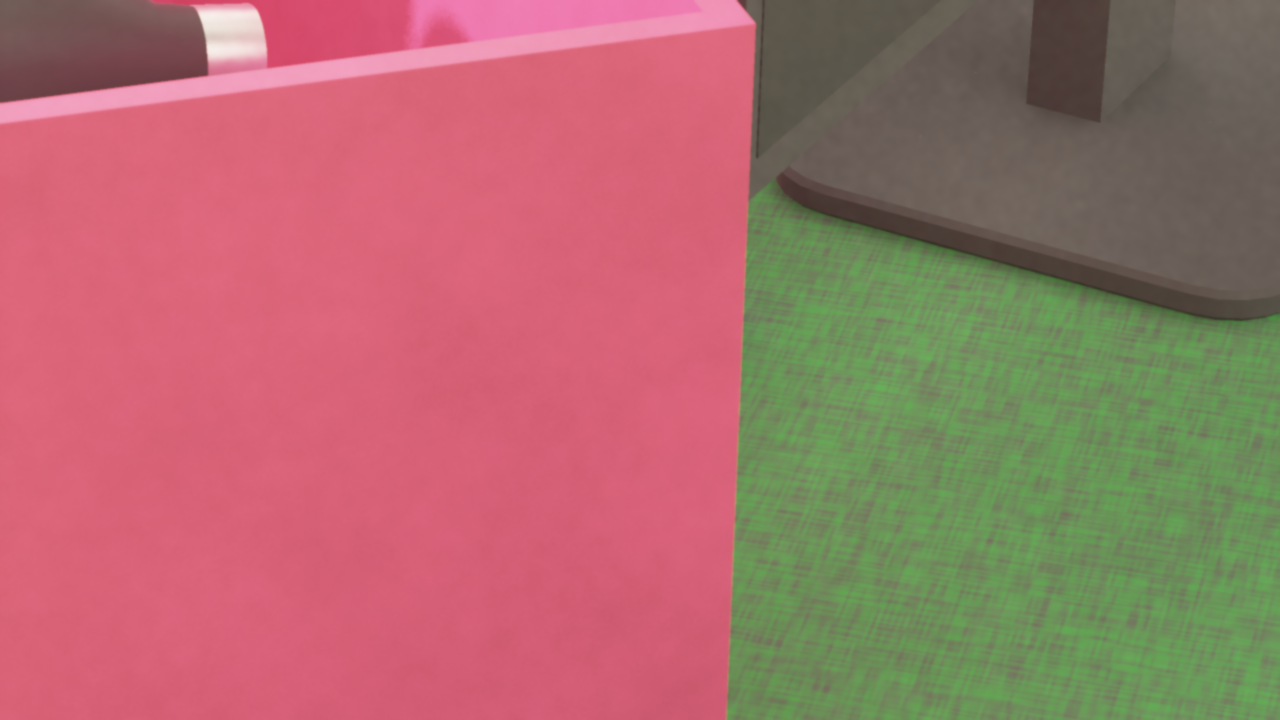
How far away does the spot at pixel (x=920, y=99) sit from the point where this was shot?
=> Around 1504mm
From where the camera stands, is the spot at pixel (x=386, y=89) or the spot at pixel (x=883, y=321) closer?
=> The spot at pixel (x=386, y=89)
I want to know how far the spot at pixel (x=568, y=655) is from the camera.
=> Around 1133mm
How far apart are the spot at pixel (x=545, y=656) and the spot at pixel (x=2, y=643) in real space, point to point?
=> Around 130mm
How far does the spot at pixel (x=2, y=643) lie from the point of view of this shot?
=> Around 1078mm
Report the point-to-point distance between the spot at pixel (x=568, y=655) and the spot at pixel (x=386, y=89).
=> Around 160mm
